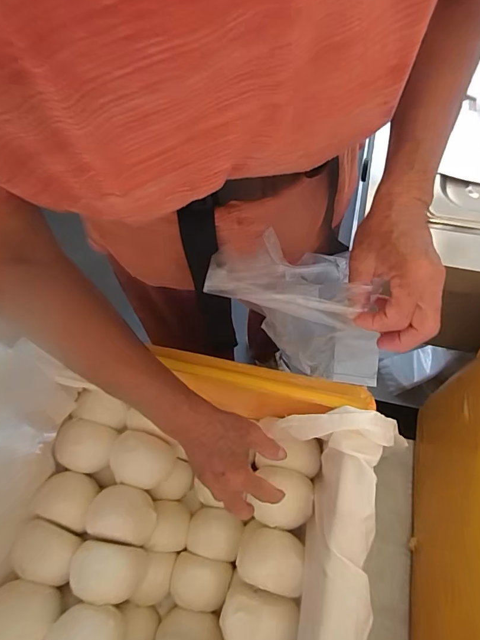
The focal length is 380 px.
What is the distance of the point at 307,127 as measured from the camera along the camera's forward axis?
23.5 cm

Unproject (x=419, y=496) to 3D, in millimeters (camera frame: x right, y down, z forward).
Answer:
(285, 277, 586)

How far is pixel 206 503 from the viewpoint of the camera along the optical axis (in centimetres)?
56.1

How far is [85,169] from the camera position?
0.769ft

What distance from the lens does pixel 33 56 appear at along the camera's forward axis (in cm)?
16.6

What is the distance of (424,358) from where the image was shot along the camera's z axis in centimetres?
91.3

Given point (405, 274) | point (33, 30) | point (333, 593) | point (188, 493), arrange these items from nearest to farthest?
point (33, 30) → point (405, 274) → point (333, 593) → point (188, 493)

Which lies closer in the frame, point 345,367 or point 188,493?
point 345,367

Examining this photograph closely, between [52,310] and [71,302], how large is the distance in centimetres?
1.5

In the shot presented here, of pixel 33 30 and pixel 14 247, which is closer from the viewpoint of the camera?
pixel 33 30

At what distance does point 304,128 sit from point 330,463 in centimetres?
35.3

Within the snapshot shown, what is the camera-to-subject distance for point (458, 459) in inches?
18.13

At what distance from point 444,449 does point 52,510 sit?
0.54m

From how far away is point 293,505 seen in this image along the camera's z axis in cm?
49.8

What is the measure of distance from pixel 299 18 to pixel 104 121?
109 millimetres

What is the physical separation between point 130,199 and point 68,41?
4.01 inches

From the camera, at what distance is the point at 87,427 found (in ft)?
1.81

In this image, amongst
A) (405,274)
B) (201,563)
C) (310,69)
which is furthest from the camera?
(201,563)

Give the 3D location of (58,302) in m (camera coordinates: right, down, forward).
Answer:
(-0.140, -0.014, 0.306)

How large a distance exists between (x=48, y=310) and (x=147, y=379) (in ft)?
0.33

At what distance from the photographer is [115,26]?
16.3 cm

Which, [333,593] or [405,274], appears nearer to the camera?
[405,274]

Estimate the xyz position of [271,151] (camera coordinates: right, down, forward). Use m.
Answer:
(0.021, -0.111, 0.245)
